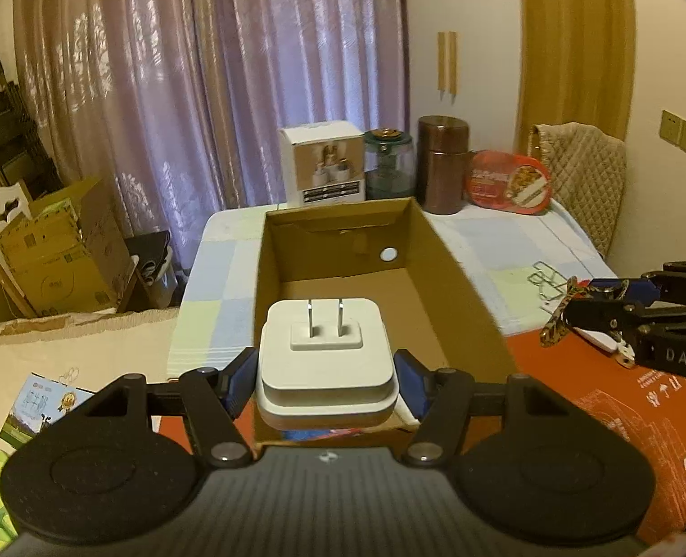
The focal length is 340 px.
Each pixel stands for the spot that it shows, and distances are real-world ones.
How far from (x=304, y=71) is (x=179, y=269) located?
3.954 ft

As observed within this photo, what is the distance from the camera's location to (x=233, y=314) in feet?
1.581

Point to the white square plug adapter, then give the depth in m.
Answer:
(325,348), 0.134 m

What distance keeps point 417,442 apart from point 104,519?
0.063m

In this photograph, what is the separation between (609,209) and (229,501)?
117.2cm

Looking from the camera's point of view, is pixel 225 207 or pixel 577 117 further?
pixel 225 207

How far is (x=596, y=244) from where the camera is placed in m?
0.862

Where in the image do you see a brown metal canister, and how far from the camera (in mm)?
(442, 163), 626 mm

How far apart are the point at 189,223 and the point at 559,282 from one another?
63.77 inches

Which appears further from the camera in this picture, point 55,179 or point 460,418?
point 55,179

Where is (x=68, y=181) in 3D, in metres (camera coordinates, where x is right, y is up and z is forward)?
(-1.427, 0.503, 1.272)

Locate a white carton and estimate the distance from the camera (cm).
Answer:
(322,165), 57.0 cm

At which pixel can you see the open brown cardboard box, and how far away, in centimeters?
[449, 276], 37.5 centimeters

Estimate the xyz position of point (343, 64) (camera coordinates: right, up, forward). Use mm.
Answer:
(9, 901, 1217)

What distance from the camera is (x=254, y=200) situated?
1.558m

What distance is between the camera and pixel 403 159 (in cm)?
61.5

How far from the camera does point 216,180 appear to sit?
4.819ft

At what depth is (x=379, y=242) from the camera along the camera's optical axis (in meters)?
0.507

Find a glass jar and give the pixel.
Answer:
(388, 165)

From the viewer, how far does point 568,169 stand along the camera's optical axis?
716mm

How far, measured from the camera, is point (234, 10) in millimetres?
993

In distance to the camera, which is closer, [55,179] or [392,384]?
[392,384]
